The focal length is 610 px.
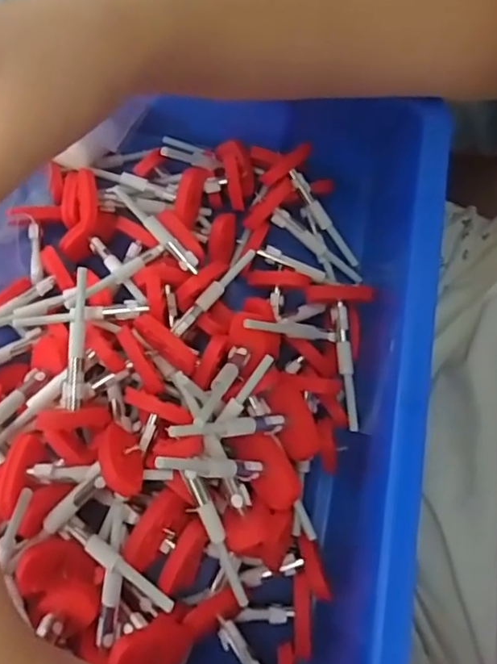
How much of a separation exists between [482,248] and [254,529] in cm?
32.2

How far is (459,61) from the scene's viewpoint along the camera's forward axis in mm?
249

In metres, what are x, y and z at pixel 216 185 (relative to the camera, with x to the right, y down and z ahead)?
(-0.017, -0.076, 0.303)

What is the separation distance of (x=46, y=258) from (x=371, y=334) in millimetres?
164

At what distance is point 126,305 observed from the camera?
0.280 m

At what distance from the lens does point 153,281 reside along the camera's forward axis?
27.4 cm

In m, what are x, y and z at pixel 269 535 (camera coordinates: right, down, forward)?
(0.006, 0.076, 0.255)

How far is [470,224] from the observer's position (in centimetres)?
49.7

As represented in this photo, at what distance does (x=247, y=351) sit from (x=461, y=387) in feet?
0.489

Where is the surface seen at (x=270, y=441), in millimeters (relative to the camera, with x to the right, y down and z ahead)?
(8, 44, 271)

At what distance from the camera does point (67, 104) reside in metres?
0.176

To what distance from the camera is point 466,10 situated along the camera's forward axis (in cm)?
23.5

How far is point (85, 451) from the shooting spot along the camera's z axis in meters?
0.259

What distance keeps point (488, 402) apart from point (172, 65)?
0.822 feet

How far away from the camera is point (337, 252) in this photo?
1.051 ft

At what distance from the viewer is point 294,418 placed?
0.910 feet

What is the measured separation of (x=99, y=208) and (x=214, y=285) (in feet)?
0.246

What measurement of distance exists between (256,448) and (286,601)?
0.071 m
